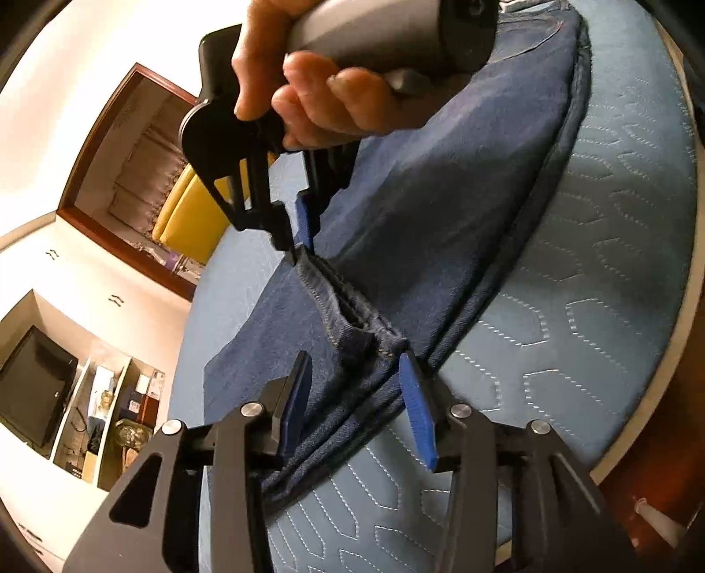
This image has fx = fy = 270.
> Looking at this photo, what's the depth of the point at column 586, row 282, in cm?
7.8 centimetres
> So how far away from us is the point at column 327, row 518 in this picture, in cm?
10.7 centimetres
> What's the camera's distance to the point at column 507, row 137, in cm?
13.4 centimetres
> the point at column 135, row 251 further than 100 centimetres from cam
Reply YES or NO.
YES
